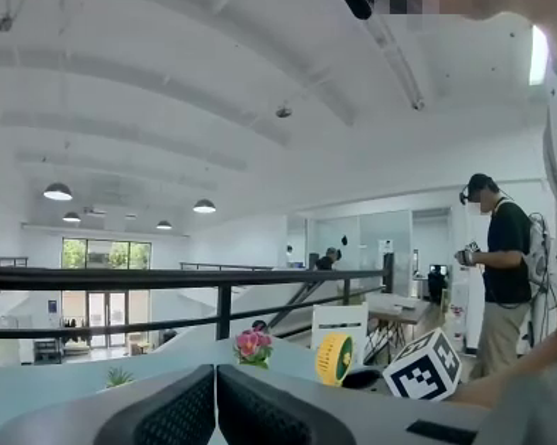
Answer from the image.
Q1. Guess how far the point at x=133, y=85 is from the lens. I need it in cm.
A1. The camera is 241.6 cm from the point at x=133, y=85.

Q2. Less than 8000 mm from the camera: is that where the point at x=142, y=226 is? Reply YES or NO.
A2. YES

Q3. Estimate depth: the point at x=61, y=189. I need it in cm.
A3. 235.6 cm.

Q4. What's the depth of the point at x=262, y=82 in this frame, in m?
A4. Looks like 3.116 m.

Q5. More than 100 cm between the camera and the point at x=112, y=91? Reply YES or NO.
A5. YES

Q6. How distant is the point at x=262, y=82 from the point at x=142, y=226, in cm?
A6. Roughly 497.8 cm in a straight line.

